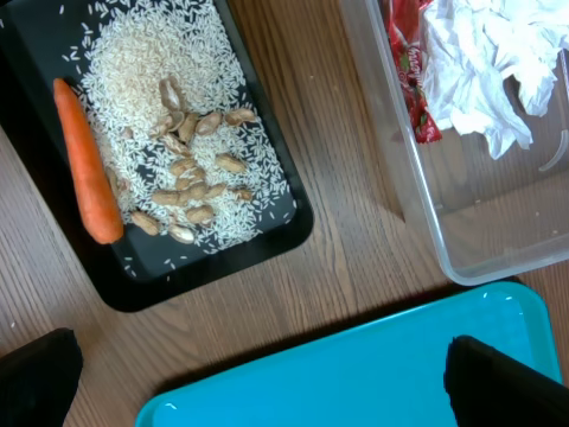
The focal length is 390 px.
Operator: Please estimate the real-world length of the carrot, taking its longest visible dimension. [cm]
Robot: 13.4cm
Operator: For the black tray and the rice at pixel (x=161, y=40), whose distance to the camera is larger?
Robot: the black tray
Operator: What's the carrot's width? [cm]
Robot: 2.2cm
